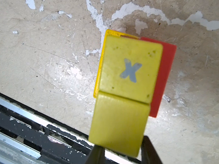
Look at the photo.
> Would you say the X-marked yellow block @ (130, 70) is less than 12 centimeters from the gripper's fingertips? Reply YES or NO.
YES.
